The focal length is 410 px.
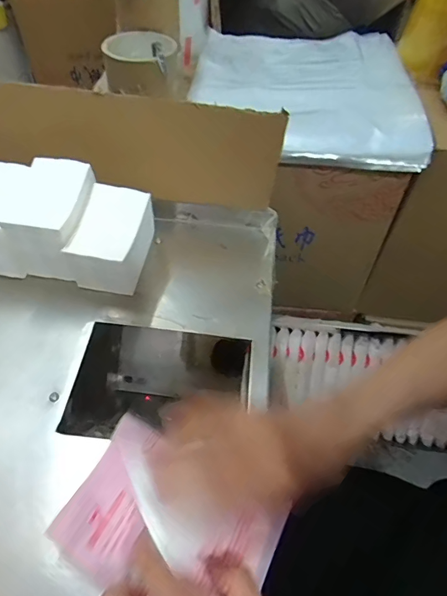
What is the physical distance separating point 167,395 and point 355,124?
456 millimetres

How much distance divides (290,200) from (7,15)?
0.949 m

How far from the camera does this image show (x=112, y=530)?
32.5 centimetres

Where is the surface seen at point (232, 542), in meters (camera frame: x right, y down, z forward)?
(0.006, 0.188, 0.317)

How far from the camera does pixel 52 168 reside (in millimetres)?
444

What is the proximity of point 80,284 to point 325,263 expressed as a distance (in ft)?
1.496

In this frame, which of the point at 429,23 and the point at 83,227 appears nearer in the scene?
the point at 83,227

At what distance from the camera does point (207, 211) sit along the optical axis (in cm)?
53.9

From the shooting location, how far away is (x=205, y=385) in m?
0.583

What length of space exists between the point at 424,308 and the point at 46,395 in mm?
682

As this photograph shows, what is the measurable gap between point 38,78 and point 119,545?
123.1 cm

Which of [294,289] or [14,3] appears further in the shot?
[14,3]

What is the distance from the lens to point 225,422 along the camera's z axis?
30.6cm

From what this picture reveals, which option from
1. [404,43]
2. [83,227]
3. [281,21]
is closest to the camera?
[83,227]

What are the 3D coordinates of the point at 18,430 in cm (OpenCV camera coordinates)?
(-25.2, 16.2, 48.7)

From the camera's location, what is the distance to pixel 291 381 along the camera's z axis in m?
0.481

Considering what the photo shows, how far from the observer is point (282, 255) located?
2.414 feet

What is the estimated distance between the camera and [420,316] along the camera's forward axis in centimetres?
81.6

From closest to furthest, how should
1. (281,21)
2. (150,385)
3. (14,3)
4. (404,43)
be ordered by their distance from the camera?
1. (150,385)
2. (404,43)
3. (14,3)
4. (281,21)

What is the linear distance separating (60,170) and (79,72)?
2.775 feet

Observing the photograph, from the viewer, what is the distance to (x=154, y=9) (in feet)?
1.841

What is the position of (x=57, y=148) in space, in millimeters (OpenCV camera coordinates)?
(-200, -180, 476)
